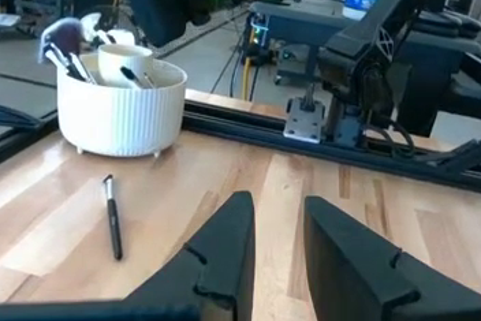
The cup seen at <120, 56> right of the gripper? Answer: no
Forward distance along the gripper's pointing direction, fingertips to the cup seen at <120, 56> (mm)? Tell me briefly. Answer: Roughly 393 millimeters ahead of the tips.
